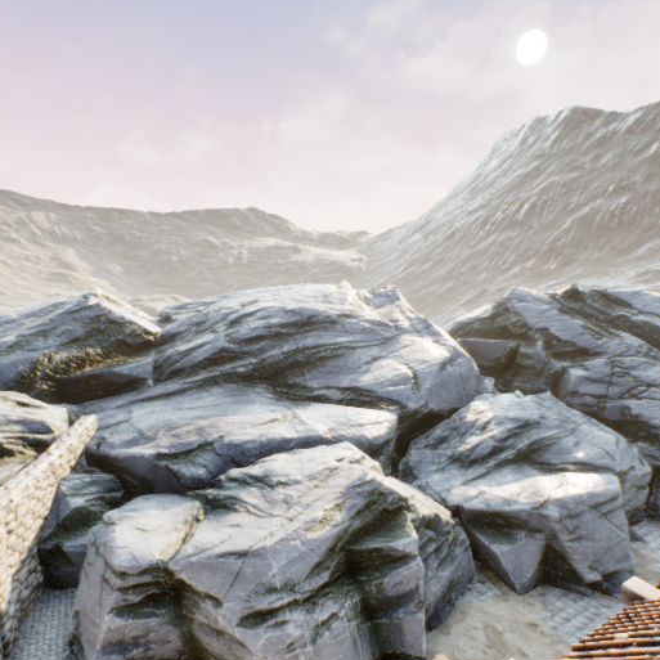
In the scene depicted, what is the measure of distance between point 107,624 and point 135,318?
47.3 ft

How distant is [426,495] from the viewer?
11.4 meters

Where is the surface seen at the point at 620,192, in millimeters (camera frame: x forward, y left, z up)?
(78910, -53134, 24826)

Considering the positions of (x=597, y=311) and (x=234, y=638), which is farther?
(x=597, y=311)

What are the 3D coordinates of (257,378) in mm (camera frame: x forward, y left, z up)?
(16386, 2927, -2027)

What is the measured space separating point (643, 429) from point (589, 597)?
290 inches

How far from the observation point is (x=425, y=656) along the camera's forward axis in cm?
756

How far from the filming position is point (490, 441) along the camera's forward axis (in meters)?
13.2

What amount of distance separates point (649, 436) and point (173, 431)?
1618cm

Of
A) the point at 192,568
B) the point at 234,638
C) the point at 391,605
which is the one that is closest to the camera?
the point at 234,638

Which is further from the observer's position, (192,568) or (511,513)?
(511,513)

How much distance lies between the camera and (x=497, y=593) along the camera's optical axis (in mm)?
9946

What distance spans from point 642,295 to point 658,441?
27.3 feet

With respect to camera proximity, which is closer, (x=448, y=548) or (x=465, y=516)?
(x=448, y=548)

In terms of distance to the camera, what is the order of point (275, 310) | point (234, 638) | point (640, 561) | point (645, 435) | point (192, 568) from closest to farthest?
point (234, 638) → point (192, 568) → point (640, 561) → point (645, 435) → point (275, 310)

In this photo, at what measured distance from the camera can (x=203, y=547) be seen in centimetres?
752

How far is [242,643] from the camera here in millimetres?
6272

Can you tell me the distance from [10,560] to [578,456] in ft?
48.9

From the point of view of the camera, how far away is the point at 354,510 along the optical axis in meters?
8.18

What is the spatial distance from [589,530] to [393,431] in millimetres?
5573

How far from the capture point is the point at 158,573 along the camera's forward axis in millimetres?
7340

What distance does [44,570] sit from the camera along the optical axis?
31.6 ft

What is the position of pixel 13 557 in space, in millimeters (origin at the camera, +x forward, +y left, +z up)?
(8354, 6820, -4919)
